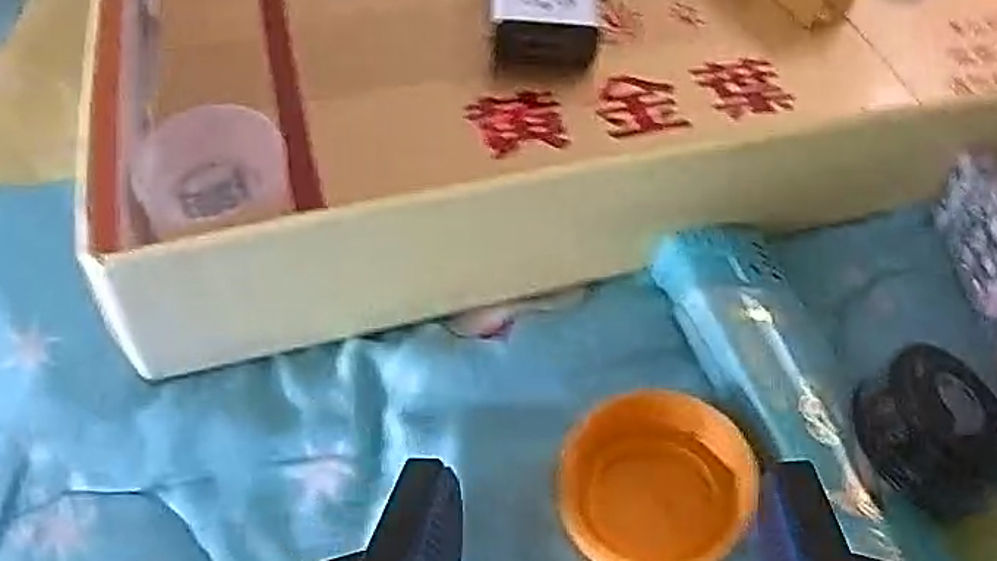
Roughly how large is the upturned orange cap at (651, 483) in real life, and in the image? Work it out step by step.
Real span ≈ 3.1 cm
Opposite edges: (584, 415), (725, 557)
Apparent span = √((725 − 584)² + (557 − 415)²) = 200 px
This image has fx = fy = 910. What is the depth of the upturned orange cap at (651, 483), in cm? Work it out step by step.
Distance = focal length × real span / apparent span = 910 × 3.1 / 200 = 14.1 cm
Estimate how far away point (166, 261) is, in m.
0.121
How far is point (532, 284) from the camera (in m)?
0.161
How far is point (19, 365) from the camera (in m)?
0.137
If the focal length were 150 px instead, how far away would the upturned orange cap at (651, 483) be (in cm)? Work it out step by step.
Distance = focal length × real span / apparent span = 150 × 3.1 / 200 = 2.3 cm
